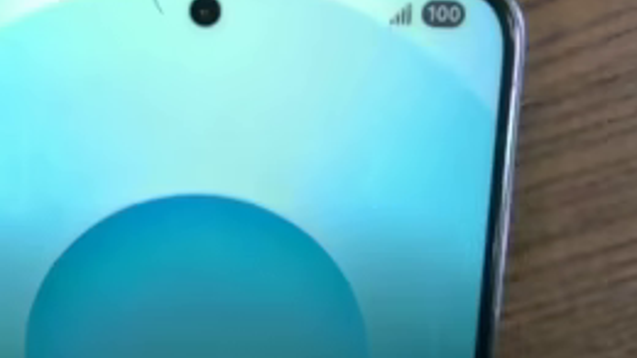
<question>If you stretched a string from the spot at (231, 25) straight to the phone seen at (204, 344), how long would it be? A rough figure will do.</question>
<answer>37 mm</answer>
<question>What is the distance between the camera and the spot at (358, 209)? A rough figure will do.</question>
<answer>94 mm</answer>
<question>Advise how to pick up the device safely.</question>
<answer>Grip it gently by its side edges and avoid pressing hard on the screen.</answer>
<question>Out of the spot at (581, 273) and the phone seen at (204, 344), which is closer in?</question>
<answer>The phone seen at (204, 344)</answer>
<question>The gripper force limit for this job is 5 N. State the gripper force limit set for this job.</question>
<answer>5 N</answer>
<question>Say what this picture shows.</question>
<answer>A close-up of the upper right part of a lit smartphone with a blue wallpaper, lying on a brown wood-grain surface.</answer>
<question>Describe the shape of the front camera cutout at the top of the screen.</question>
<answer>Small and round</answer>
